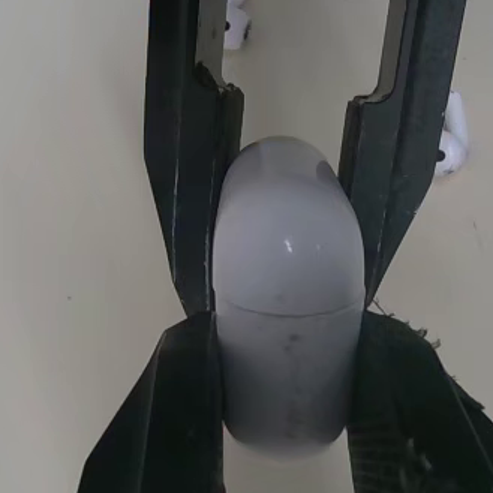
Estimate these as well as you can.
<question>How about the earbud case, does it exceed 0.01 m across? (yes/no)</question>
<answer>yes</answer>
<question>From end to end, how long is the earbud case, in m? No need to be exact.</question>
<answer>0.05</answer>
